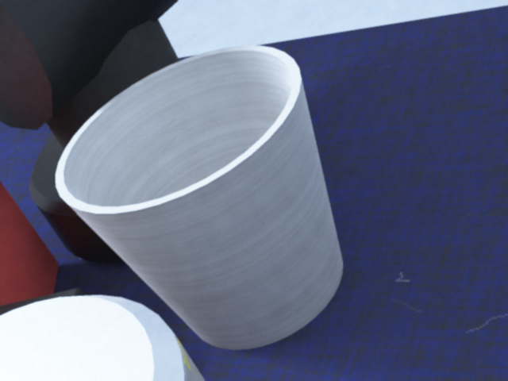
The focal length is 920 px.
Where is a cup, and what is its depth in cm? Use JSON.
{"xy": [225, 227], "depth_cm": 27.7}
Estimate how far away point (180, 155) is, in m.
0.348
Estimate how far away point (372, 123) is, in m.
0.400
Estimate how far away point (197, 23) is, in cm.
219.6
